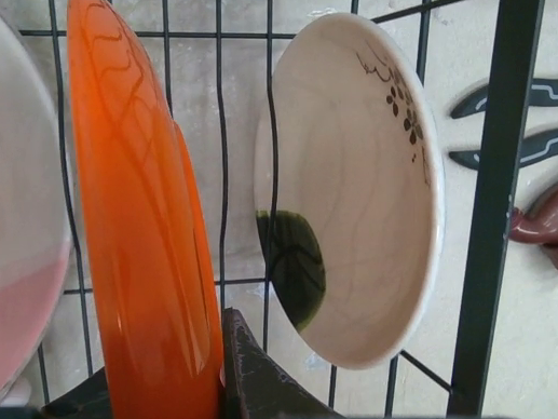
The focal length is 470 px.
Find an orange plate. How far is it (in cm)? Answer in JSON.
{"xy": [153, 291], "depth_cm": 6.1}
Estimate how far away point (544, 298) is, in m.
0.35
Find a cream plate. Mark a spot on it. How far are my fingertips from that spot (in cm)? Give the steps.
Where the fingertips would meet: at (205, 316), depth ≈ 14.8 cm
Cream plate: at (351, 255), depth ≈ 21.4 cm
Ahead = object depth - fingertip depth = 21.4 - 14.8 = 6.6 cm
Right of the fingertips ≈ 6.4 cm
Down from the fingertips ≈ -1.7 cm
Straight-line distance = √(ahead² + right² + down²) = √(6.6² + 6.4² + (-1.7)²) = 9.3 cm
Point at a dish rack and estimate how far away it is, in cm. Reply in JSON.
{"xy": [500, 134], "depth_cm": 13.6}
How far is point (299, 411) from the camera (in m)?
0.07
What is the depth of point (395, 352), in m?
0.17
